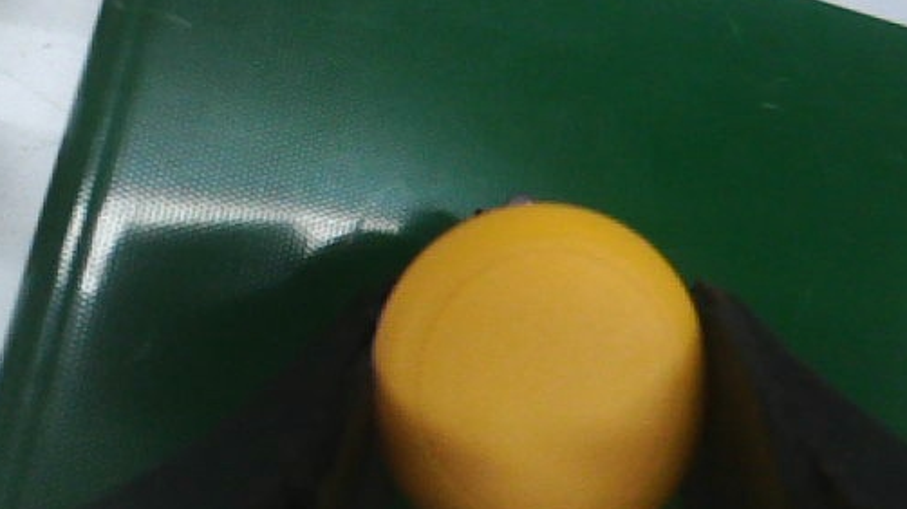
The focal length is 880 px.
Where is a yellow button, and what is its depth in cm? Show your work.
Pixel: (541, 349)
Opposite edges: (376, 384), (700, 384)
Apparent size = 700 - 376 = 324 px
Actual size: about 3.8 cm
Depth = focal length * actual size / apparent size = 880 * 3.8 / 324 = 10.3 cm
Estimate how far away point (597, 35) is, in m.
0.189
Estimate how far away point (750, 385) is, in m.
0.093
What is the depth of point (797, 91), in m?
0.202
